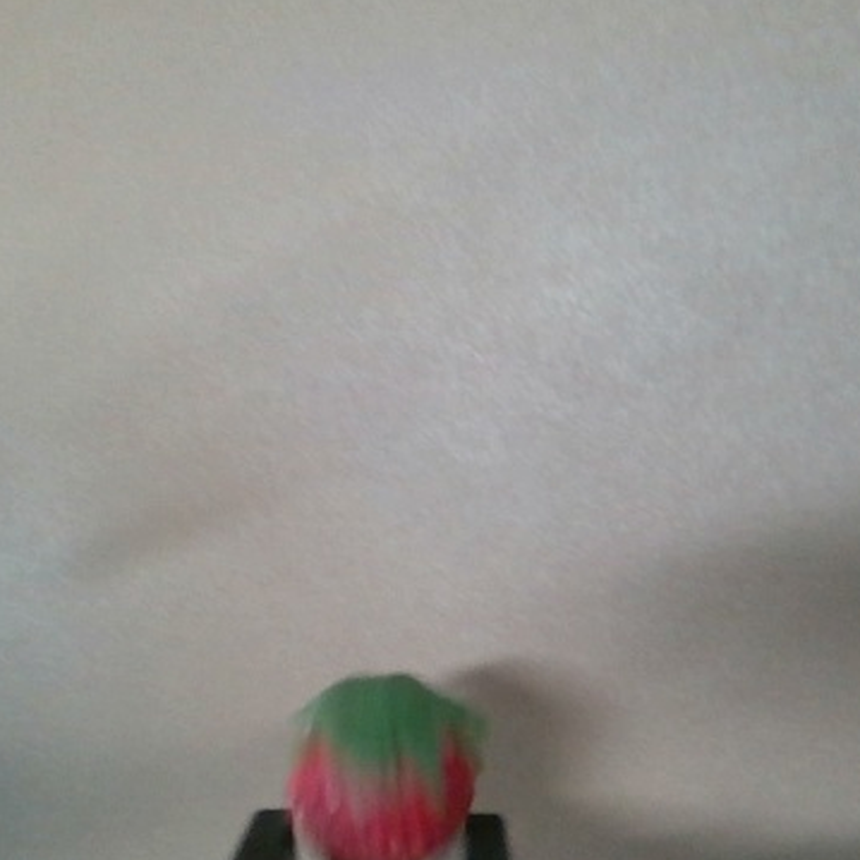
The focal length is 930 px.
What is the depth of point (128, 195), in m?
0.212
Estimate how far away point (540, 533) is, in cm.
17.9
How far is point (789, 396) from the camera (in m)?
0.159
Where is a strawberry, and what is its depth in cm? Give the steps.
Pixel: (382, 784)
Edge pixels: (292, 776), (473, 796)
Apparent span = sqrt((473 - 292)**2 + (796 - 776)**2) = 182 px
Actual span ~ 2.9 cm
Distance = focal length * actual span / apparent span = 930 * 2.9 / 182 = 14.8 cm
